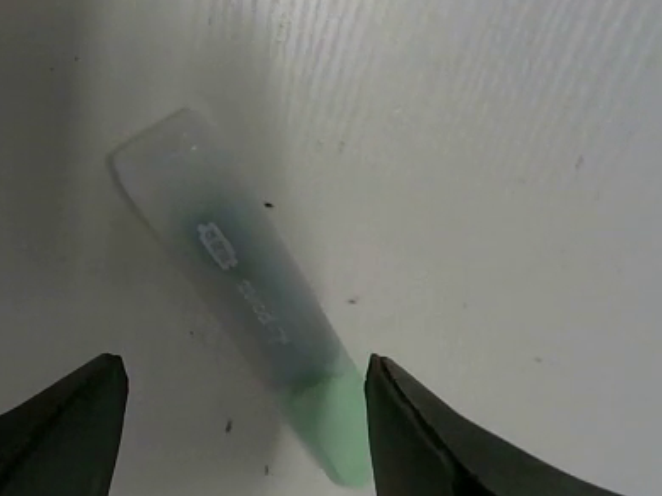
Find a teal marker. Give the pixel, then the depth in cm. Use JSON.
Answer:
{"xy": [246, 294], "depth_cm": 17.0}

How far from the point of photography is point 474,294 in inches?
7.45

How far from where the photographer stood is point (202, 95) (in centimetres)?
14.7

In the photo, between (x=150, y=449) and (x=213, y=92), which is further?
(x=150, y=449)

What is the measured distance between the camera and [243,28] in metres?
0.14

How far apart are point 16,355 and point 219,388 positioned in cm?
5.5

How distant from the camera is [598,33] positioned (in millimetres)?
165

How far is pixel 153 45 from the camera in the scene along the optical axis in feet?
0.46

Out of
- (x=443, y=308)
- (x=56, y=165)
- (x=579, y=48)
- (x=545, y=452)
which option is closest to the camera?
(x=56, y=165)

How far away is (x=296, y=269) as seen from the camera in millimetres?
172

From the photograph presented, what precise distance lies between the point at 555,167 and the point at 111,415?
4.94 inches

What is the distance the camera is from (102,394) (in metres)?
0.13

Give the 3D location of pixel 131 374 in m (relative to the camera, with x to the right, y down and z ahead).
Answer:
(-0.054, 0.034, 0.173)

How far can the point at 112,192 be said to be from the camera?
151 mm

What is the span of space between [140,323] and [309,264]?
46 mm

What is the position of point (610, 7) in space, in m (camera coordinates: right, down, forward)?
(0.064, -0.055, 0.163)

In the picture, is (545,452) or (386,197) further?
(545,452)
